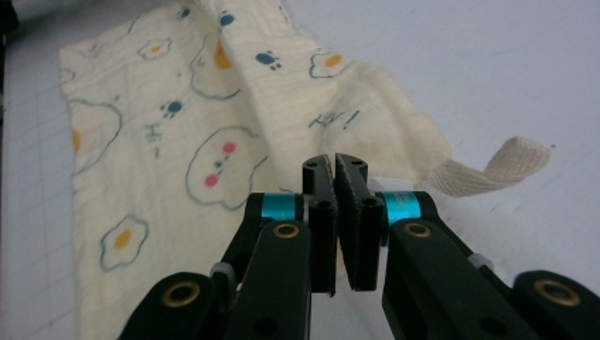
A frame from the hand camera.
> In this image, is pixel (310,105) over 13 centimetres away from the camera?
yes
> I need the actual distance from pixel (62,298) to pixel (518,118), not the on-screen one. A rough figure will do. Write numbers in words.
twenty-six centimetres
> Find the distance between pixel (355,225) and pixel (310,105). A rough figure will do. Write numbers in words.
eleven centimetres
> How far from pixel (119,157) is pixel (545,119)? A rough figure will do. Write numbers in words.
twenty-six centimetres
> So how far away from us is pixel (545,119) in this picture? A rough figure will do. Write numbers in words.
sixteen centimetres
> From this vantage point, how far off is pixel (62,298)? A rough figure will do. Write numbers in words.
sixteen centimetres
